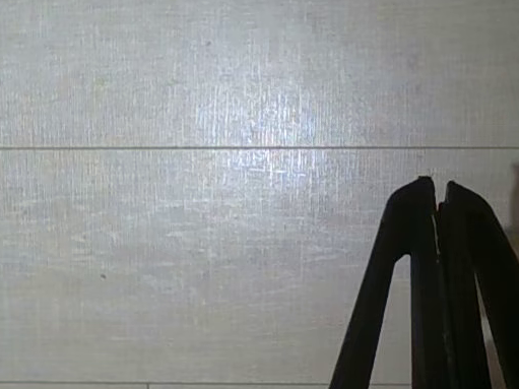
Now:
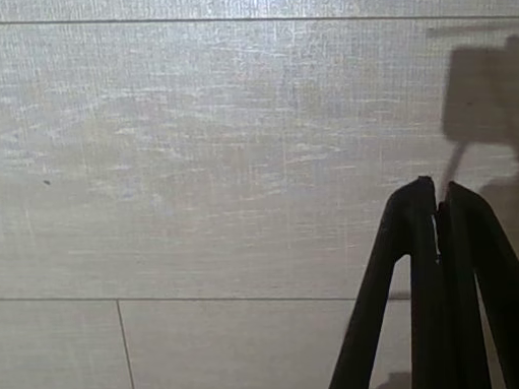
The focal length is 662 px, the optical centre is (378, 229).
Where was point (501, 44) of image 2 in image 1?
[475, 168]
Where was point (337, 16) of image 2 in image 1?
[348, 146]
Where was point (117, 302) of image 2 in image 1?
[147, 385]
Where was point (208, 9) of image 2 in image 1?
[249, 140]
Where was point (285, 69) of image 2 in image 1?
[306, 186]
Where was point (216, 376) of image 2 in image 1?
out of view
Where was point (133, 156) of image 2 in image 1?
[178, 255]
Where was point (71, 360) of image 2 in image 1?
out of view
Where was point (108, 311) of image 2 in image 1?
out of view
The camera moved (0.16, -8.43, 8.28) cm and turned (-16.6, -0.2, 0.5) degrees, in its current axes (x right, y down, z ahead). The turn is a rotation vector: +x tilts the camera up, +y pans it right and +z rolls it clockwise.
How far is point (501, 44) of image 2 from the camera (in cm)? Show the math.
In image 1: (475, 168)
Lens distortion: small
With the camera's turn undone = (475, 168) rotated by (16.6, 0.2, -0.5) degrees = (483, -38)
Shift in y = -38 - 44 = -82 px
Pixels from centre = -38 - 229 = -267 px
Depth = (focal length * move down - pixels from centre * move ahead) / shift = (662 * (-8.43) - (-267) * 8.28) / (-82) = (-5580.66 - (-2210.76)) / (-82) = -3369.9 / (-82) = 41.1 cm
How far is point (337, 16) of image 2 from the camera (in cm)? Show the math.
In image 1: (348, 146)
Lens distortion: small
With the camera's turn undone = (348, 146) rotated by (16.6, 0.2, -0.5) degrees = (346, -62)
Shift in y = -62 - 16 = -78 px
Pixels from centre = -62 - 229 = -291 px
Depth = (focal length * move down - pixels from centre * move ahead) / shift = (662 * (-8.43) - (-291) * 8.28) / (-78) = (-5580.66 - (-2409.48)) / (-78) = -3171.18 / (-78) = 40.7 cm
